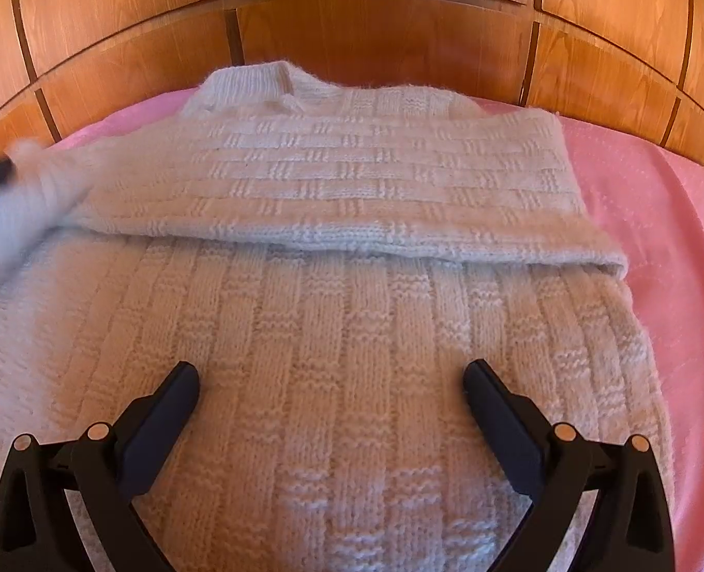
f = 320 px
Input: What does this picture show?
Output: A pale knitted sweater lies partly folded on a pink cloth in front of curved wooden panelling, with two dark gripper fingers in the foreground.
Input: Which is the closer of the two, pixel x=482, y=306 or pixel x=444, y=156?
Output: It's pixel x=482, y=306.
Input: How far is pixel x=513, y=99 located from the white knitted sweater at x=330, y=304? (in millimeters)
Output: Somewhere around 433 mm.
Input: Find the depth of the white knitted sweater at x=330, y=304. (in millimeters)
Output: 133 mm from the camera.
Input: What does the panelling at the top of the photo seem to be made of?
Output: Varnished wood
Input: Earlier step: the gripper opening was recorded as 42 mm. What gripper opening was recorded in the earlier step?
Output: The recorded gripper opening was 42 mm.
